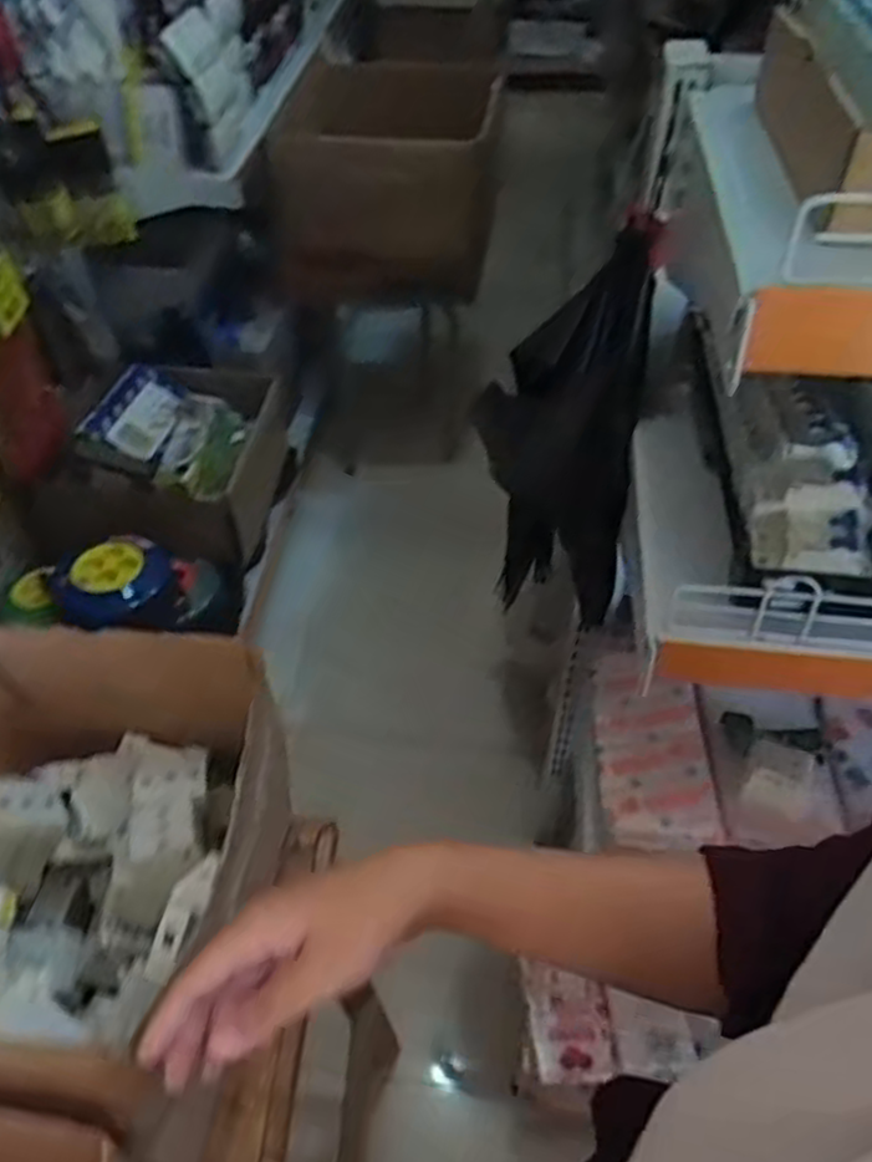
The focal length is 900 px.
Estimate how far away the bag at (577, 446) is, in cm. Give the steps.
Opposite edges: (640, 212), (580, 625)
Real size ≈ 39.2 cm
Size in the image = √((640 - 580)² + (625 - 212)²) = 417 px
Distance = focal length · real size / size in the image = 900 · 39.2 / 417 = 84.6 cm
